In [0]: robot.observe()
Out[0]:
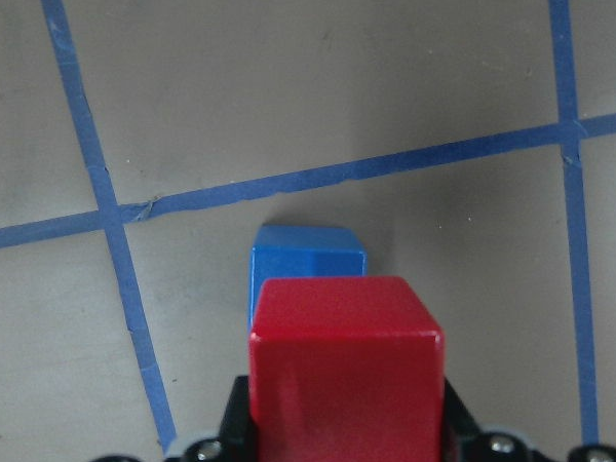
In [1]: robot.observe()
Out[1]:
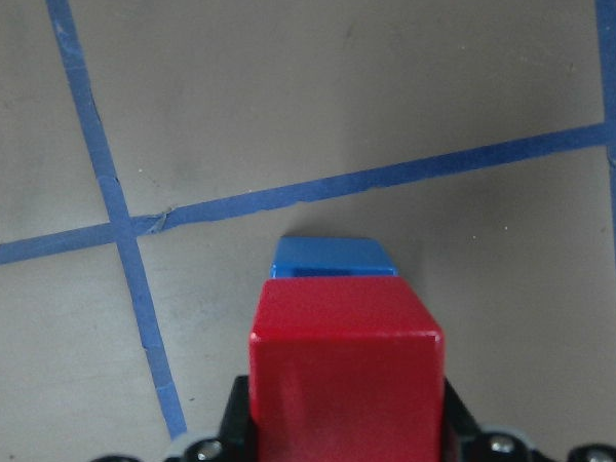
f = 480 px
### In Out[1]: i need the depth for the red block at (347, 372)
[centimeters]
12.6 centimetres

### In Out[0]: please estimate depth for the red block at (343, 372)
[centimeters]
12.6 centimetres

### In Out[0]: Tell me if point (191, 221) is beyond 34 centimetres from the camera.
nope

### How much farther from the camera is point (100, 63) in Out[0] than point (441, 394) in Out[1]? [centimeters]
10.0 centimetres

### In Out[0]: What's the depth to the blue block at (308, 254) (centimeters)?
19.9 centimetres

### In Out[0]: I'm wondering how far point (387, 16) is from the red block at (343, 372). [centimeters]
17.5 centimetres

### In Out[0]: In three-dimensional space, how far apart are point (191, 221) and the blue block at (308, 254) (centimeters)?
7.7 centimetres

